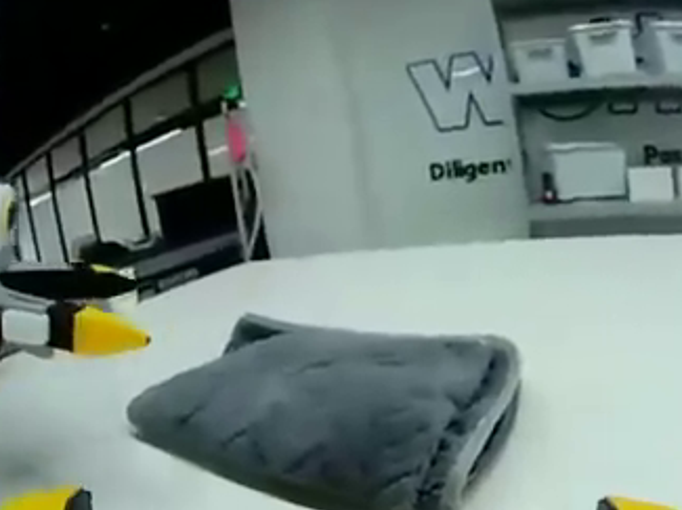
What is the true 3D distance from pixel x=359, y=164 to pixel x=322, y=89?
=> 1.8 ft
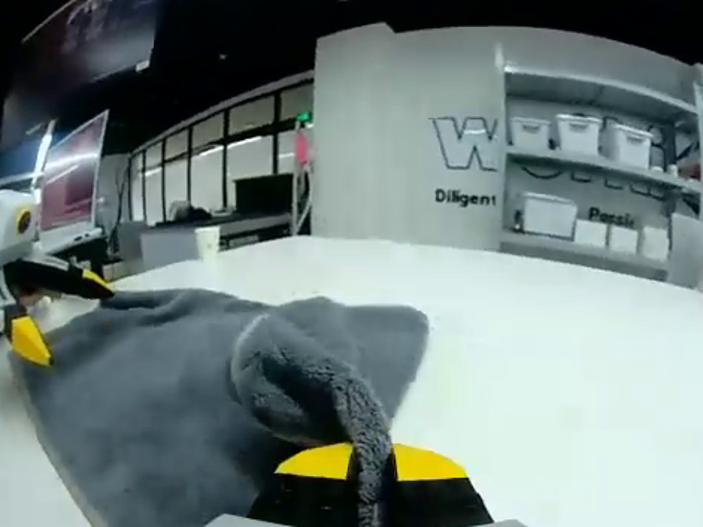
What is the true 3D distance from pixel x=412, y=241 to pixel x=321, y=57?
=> 6.6 ft
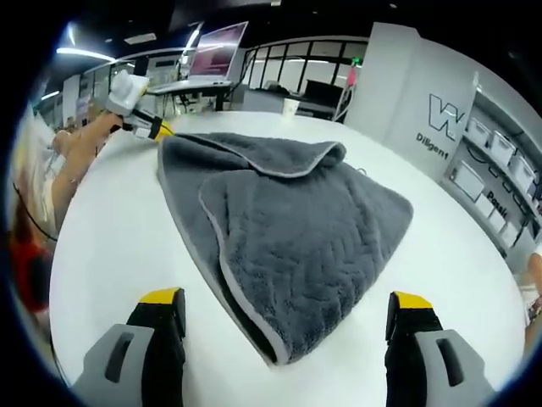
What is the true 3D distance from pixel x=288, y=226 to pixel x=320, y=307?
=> 0.3 ft
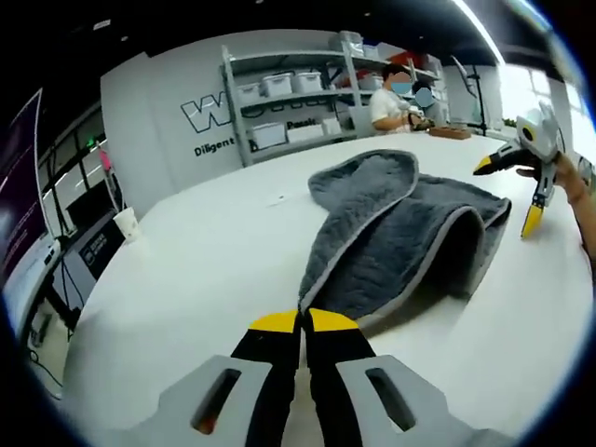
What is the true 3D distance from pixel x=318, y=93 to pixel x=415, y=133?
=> 4.2 ft
